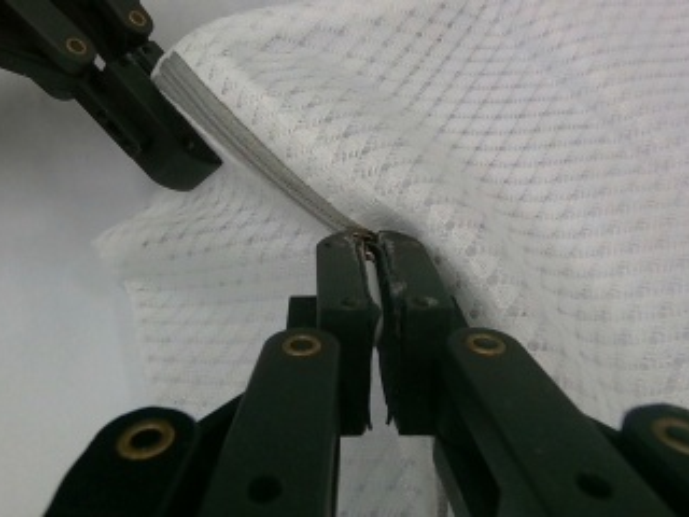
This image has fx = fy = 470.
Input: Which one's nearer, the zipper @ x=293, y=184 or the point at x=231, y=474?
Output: the point at x=231, y=474
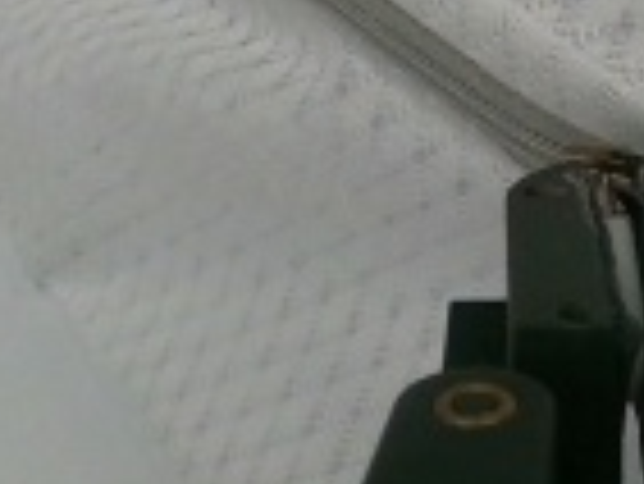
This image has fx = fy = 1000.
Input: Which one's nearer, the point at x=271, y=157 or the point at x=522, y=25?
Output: the point at x=522, y=25
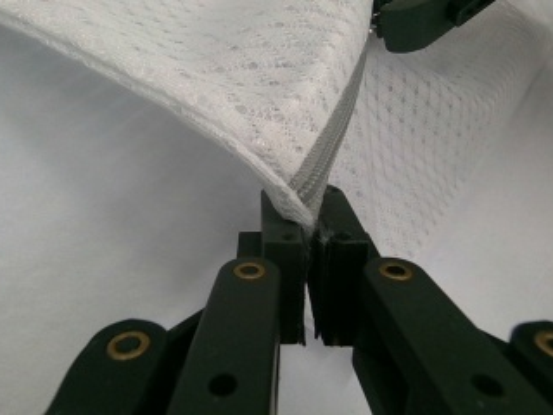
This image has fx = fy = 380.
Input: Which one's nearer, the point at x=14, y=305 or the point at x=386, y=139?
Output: the point at x=14, y=305
